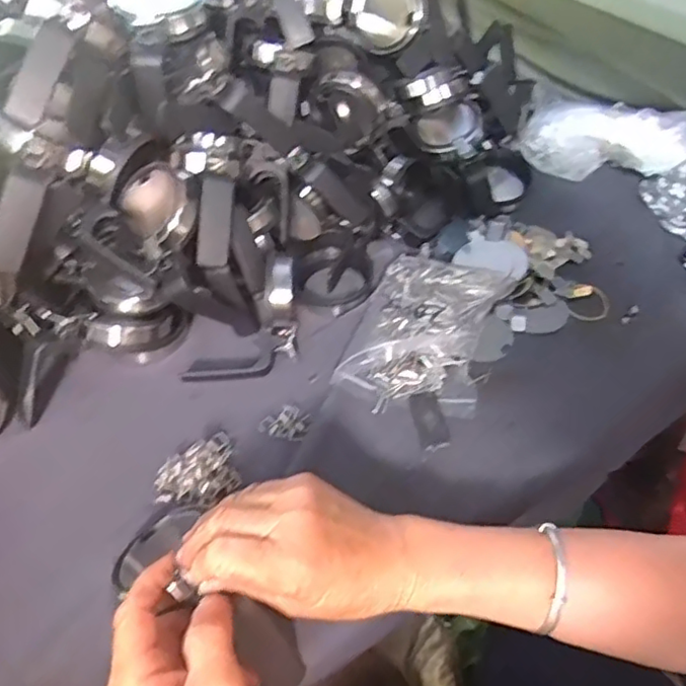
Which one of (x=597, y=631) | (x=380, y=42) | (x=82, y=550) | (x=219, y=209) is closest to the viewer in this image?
(x=597, y=631)

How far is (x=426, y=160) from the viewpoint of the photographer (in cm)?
63.1

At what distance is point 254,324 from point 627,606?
1.163 feet

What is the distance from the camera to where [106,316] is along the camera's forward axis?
0.51 metres

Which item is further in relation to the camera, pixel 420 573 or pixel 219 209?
pixel 219 209

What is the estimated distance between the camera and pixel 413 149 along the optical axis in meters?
0.62

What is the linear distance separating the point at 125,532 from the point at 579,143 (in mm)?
597

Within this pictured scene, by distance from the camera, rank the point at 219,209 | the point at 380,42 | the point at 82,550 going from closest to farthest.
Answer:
the point at 82,550 → the point at 219,209 → the point at 380,42

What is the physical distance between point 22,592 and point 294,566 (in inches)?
8.22

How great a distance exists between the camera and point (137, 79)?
514 mm

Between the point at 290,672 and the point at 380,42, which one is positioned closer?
the point at 290,672

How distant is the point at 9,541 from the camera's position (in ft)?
1.46

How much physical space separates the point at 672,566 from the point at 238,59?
53.2 centimetres

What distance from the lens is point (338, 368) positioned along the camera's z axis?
20.17 inches

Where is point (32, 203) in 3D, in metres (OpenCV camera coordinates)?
(-0.204, -0.093, 0.444)

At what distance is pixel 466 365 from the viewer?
0.51 m

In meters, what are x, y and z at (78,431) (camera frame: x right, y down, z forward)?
(-0.197, 0.067, 0.497)

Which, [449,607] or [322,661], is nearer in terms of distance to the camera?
[449,607]

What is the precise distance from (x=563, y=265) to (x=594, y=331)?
0.08 meters

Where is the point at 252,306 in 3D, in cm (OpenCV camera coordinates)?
(-7.4, -3.1, 54.2)

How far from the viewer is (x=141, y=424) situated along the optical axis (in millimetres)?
501

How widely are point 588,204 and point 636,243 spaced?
0.07m

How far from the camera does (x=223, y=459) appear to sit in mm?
462
